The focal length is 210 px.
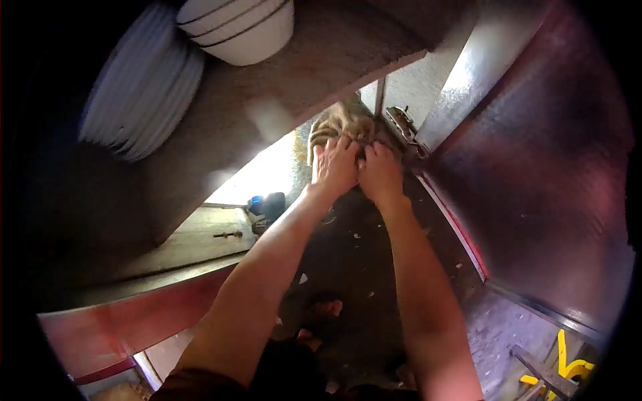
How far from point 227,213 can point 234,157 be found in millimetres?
269

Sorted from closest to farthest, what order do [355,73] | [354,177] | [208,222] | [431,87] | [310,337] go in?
[355,73], [431,87], [208,222], [354,177], [310,337]

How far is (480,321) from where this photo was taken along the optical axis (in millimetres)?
461

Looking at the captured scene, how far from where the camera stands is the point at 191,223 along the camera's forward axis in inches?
11.27

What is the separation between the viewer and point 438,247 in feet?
1.75

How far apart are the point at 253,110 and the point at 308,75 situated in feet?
0.20

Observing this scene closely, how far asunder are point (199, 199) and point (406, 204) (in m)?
0.30

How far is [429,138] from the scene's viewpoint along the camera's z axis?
0.936ft

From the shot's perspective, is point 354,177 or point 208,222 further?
point 354,177

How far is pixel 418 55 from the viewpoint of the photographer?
0.533 feet

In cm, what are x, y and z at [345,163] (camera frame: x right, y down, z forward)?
(3.2, -6.8, 38.6)

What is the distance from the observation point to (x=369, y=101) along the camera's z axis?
39.6cm

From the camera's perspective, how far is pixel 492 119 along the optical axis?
15.2cm

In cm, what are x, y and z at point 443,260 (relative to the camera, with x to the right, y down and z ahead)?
(34.2, 18.3, 52.3)

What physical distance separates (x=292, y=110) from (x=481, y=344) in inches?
34.75

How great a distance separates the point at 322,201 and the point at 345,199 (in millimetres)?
270

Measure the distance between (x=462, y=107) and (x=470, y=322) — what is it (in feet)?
2.22

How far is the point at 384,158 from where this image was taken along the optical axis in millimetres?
387

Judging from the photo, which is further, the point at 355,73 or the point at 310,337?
the point at 310,337

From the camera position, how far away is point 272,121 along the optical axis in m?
0.17

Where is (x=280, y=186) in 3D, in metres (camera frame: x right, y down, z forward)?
(-0.122, -0.031, 0.515)

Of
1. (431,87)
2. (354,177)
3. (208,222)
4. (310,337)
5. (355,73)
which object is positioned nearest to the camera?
(355,73)

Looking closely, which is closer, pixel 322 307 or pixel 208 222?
pixel 208 222
